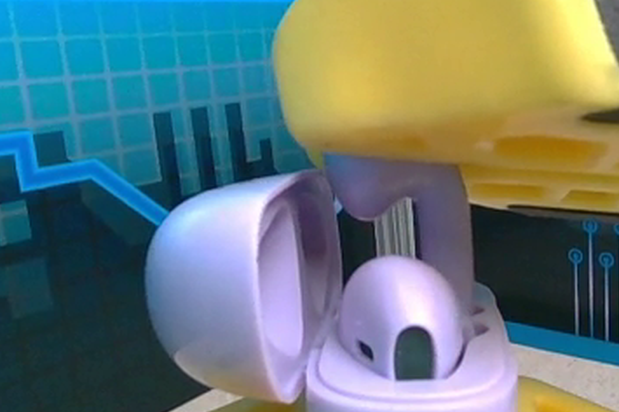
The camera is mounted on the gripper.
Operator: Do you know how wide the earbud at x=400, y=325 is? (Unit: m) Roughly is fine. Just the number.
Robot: 0.01
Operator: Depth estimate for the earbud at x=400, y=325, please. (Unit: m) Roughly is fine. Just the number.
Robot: 0.06
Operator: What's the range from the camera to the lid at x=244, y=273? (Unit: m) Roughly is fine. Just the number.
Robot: 0.06
